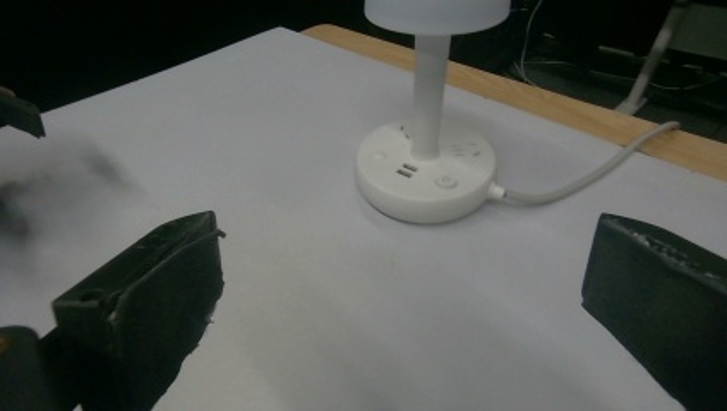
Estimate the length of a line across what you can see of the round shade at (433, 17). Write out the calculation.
Actual span ≈ 7.9 cm
Edges: (367, 17), (504, 17)
Span in the image = 504 − 367 = 137 px
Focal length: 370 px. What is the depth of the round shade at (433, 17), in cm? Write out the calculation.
Depth = focal length × actual span ÷ span in the image = 370 × 7.9 ÷ 137 = 21.3 cm
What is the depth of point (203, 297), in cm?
7.8
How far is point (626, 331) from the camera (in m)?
0.076
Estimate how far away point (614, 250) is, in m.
0.078
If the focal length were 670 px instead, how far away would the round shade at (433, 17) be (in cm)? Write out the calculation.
Depth = focal length × actual span ÷ span in the image = 670 × 7.9 ÷ 137 = 38.6 cm
